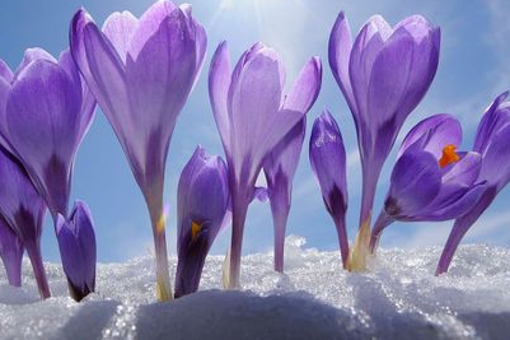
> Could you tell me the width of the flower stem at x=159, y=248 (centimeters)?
~0.4 cm
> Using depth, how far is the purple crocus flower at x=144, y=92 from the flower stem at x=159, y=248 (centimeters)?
~5.5 cm
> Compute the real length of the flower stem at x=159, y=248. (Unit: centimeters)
~3.9 cm
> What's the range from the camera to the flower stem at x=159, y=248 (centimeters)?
~36.7 cm
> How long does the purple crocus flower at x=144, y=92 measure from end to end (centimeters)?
~9.7 cm
